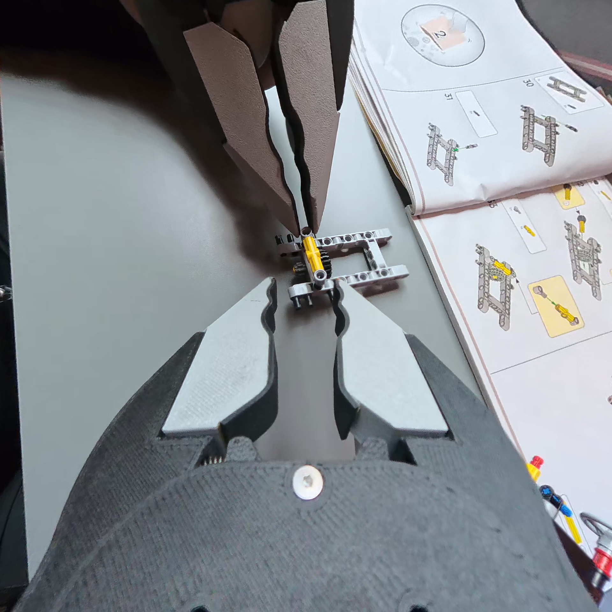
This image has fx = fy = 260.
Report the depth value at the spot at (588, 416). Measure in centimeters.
I'd say 17.7 cm.

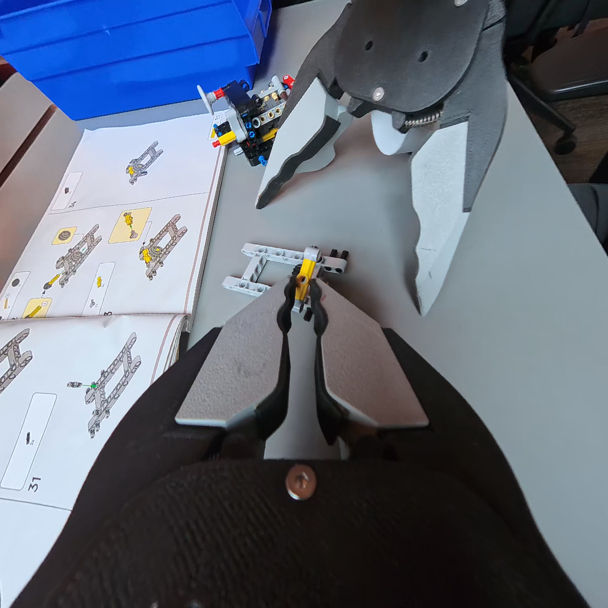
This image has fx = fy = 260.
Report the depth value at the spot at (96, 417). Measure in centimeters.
I'd say 16.4 cm.

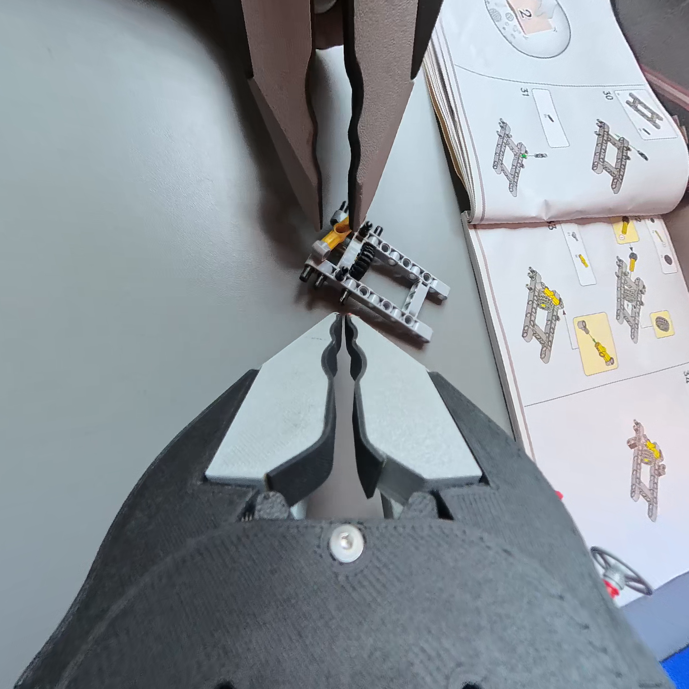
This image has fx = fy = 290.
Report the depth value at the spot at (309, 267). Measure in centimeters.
I'd say 15.7 cm.

